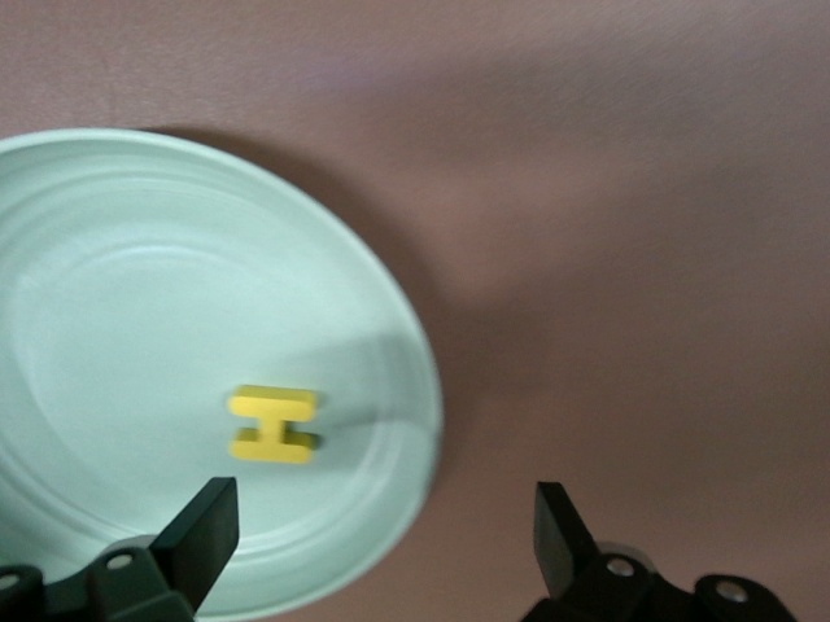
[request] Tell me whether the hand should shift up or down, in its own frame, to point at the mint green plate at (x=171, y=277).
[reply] Up.
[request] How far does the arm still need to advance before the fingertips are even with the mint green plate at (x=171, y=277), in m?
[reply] 0.023 m.
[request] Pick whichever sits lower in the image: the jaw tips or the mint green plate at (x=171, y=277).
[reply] The jaw tips.
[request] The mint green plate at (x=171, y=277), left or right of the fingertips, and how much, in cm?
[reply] Left by 7.9 cm.
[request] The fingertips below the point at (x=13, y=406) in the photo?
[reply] Yes.
